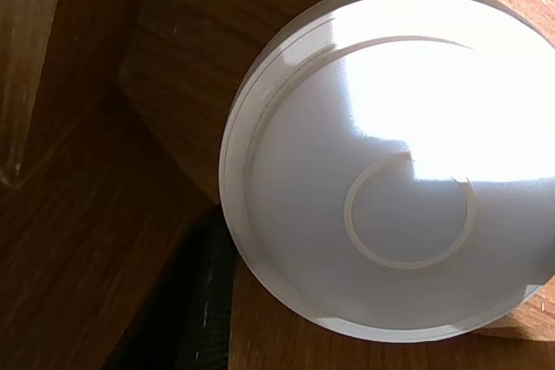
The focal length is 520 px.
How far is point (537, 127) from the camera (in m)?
0.090
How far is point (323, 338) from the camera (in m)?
0.204
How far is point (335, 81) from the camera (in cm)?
8.6
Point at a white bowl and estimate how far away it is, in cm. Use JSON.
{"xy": [412, 151], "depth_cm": 9.1}
